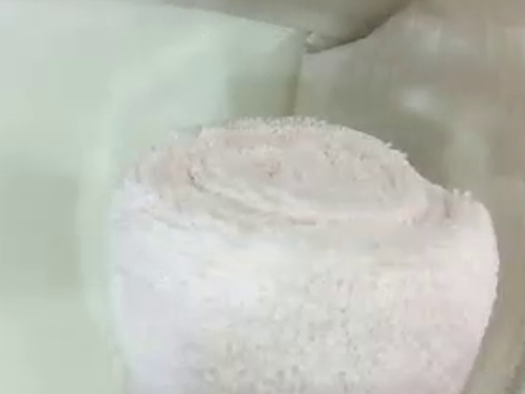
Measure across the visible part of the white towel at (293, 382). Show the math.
True span ≈ 5.0 cm
Edge pixels: (128, 382), (463, 382)
Span in the image = 463 - 128 = 335 px
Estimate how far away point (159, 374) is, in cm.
9.3
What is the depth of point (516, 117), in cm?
14.7
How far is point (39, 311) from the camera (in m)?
0.22
